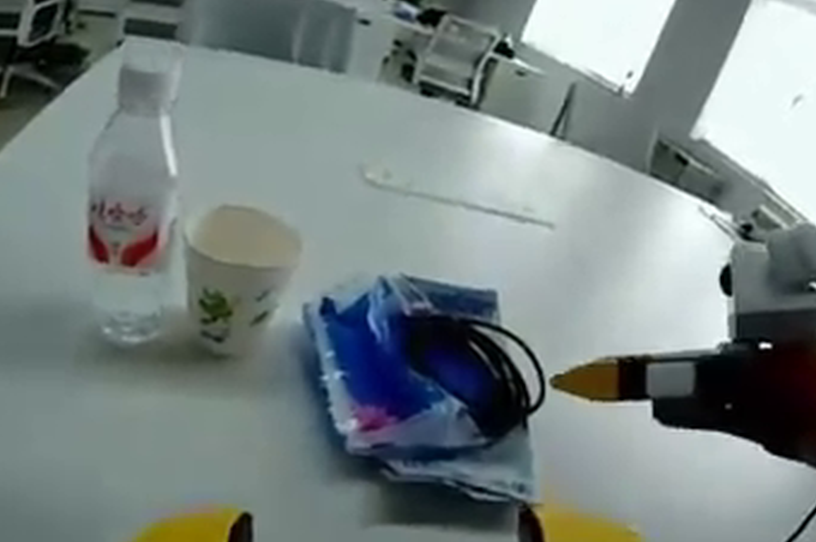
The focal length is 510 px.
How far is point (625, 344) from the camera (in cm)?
52.0
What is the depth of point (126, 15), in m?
2.064
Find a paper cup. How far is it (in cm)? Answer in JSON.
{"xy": [231, 236], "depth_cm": 31.1}
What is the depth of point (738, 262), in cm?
26.2
